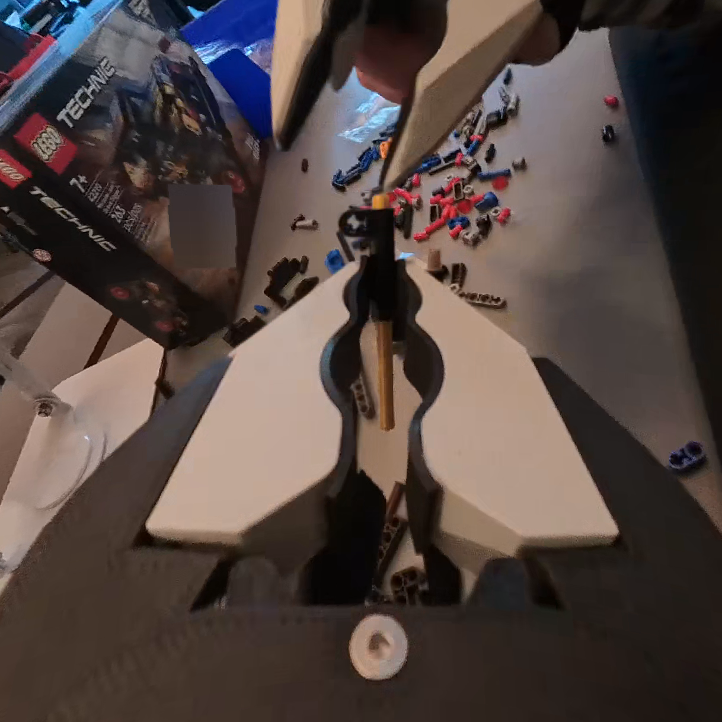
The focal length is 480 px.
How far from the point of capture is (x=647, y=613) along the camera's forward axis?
0.057 meters

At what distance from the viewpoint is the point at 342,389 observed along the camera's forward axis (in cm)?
10.4

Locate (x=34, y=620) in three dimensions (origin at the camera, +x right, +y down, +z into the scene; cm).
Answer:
(-3.7, 2.9, 6.0)

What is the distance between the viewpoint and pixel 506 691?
0.160ft

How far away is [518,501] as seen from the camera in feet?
0.226

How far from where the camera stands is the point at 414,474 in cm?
7.5

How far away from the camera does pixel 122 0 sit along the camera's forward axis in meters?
0.380

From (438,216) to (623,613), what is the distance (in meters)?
0.315

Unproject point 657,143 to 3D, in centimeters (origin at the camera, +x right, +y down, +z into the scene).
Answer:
(17.2, -12.7, 25.5)

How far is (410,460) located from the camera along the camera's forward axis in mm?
76

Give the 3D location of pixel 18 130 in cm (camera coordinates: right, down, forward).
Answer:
(-19.9, -13.7, 27.8)

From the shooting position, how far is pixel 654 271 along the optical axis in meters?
0.239

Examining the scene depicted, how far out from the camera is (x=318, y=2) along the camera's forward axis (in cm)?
11.3
